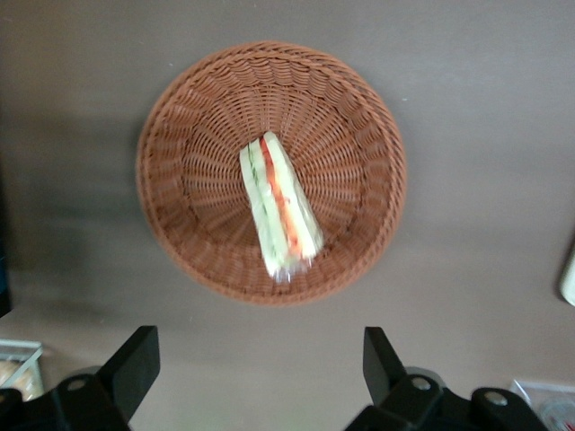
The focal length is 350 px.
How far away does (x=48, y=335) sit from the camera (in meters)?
0.527

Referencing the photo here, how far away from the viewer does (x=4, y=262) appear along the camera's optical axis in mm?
457

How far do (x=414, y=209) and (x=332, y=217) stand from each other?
10.5 centimetres

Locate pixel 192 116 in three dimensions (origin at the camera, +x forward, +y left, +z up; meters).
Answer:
(0.391, 0.109, 0.117)

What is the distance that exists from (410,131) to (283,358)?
0.369 m

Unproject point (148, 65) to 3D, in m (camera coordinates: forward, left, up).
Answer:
(0.391, 0.159, 0.174)

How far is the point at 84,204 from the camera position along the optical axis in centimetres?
45.1

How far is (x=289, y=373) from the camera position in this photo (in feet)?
1.762

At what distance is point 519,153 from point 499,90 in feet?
0.259

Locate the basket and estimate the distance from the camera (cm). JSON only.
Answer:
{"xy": [193, 117], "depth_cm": 39.3}

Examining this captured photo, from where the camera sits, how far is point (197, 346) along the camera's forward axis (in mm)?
525

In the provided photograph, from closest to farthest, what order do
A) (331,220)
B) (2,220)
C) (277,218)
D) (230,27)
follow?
(277,218), (230,27), (331,220), (2,220)

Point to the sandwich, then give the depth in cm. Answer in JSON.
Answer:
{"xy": [278, 204], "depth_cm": 34.7}

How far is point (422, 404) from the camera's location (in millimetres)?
95

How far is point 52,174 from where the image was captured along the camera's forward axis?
0.438 metres

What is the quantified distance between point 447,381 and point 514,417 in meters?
0.518

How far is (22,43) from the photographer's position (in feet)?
1.270

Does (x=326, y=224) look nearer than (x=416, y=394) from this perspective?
No

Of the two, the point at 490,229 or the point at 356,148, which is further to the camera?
the point at 490,229
